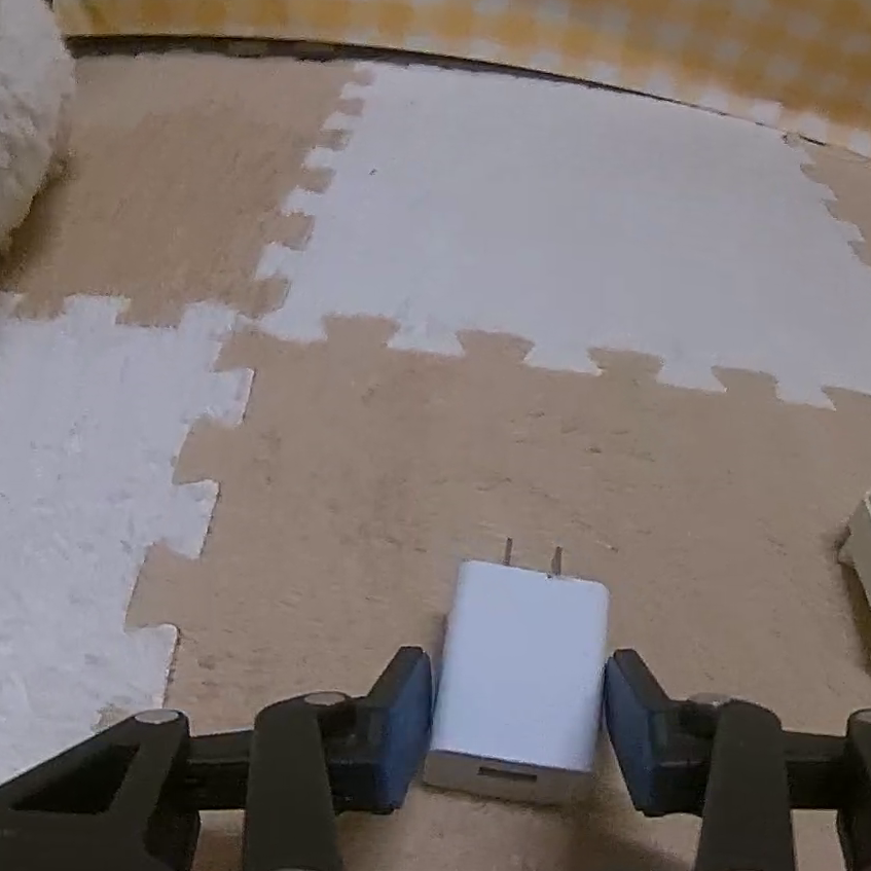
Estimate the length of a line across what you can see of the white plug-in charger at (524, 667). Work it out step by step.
Physical span ≈ 4.9 cm
Edge pixels: (504, 800), (540, 570)
Span in pixels = √((540 - 504)² + (800 - 570)²) = 233 px
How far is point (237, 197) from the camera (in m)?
0.30
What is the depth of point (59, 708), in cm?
15.0
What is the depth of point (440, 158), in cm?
35.0
